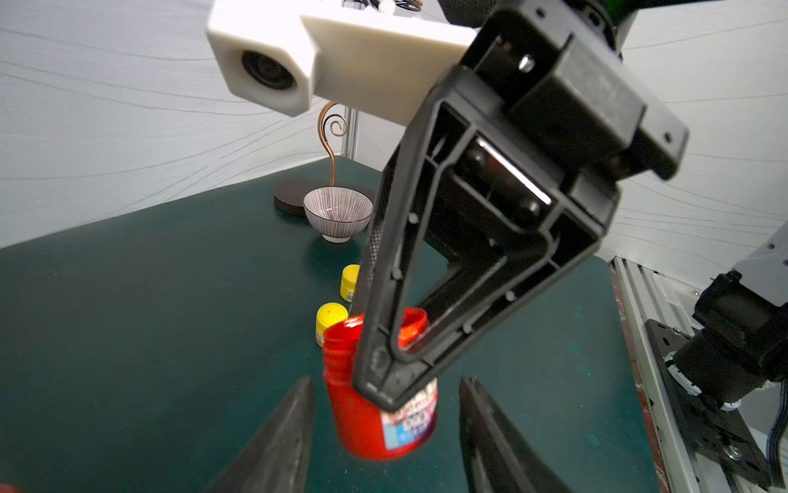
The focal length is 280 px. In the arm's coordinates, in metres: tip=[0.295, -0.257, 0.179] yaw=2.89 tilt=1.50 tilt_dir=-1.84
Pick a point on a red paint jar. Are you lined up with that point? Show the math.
Red paint jar: pixel (370, 418)
Where the gripper would land, going straight down: (390, 394)
Offset right in the image ~ -0.007 m
Offset up in the image ~ -0.010 m
Image right, in the arm's axes = (cos(yaw), sin(yaw)) = (cos(2.89), sin(2.89)) = (-0.969, 0.249)
Image up, in the arm's axes = (-sin(yaw), cos(yaw)) = (-0.249, -0.969)
Move = offset right * image right + offset up * image up = -0.007 * (-0.969, 0.249) + (-0.010) * (-0.249, -0.969) = (0.009, 0.008) m
Goal = tip + move = (0.295, -0.257) + (0.009, 0.008) = (0.304, -0.249) m
Length of the move = sqrt(0.009**2 + 0.008**2) = 0.012 m
Lined up (within 0.02 m)? 0.012 < 0.02, so yes
